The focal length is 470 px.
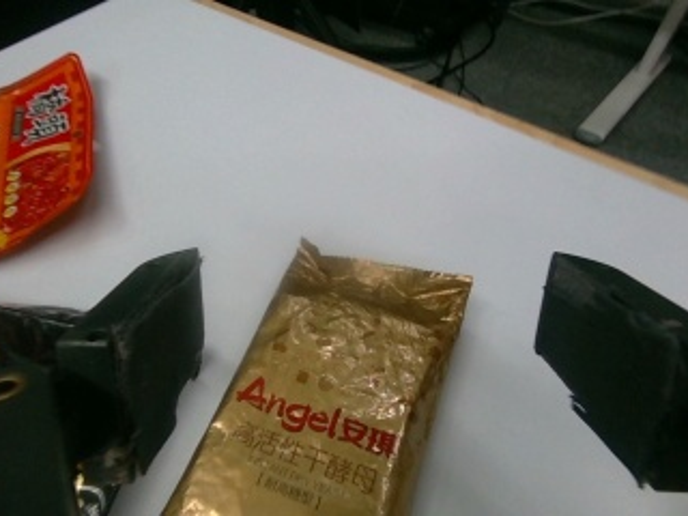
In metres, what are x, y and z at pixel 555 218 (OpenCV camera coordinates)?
(0.124, -0.023, 0.279)

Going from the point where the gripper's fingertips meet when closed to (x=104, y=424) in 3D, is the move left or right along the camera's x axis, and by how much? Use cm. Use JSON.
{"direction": "left", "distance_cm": 3.9}

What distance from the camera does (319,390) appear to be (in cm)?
19.2

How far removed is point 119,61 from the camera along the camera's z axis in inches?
15.56

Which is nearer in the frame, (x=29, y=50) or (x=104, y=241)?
(x=104, y=241)

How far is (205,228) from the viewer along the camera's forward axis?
0.917 ft

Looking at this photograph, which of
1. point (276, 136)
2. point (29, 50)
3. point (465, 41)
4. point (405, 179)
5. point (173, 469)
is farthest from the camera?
point (465, 41)

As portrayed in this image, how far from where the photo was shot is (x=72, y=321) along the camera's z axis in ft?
0.693

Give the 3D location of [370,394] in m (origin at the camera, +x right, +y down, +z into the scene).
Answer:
(0.011, 0.055, 0.190)

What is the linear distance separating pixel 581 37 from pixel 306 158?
166.2cm

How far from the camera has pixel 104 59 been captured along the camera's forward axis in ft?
1.304

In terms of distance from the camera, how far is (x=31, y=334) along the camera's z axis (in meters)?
0.208

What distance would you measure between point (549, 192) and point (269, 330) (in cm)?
19.3

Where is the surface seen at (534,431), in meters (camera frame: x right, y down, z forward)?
(0.083, 0.075, 0.207)

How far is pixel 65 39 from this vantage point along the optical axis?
420mm

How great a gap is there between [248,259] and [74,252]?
0.106m

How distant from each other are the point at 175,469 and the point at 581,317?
181 millimetres

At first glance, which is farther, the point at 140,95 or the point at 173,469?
the point at 140,95

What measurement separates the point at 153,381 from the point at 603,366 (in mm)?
74

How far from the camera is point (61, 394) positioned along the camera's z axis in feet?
0.209

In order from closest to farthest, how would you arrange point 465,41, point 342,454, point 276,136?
point 342,454
point 276,136
point 465,41

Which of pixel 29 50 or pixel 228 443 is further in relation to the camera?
pixel 29 50

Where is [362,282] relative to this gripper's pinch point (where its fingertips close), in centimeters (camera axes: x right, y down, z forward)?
(0.5, 0.6, 11.6)

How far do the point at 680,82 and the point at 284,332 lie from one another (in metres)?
1.687

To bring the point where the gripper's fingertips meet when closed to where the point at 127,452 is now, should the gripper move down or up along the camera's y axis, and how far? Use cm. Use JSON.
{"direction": "down", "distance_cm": 2.3}

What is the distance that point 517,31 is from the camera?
5.367 ft

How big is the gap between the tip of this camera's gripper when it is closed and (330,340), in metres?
0.099
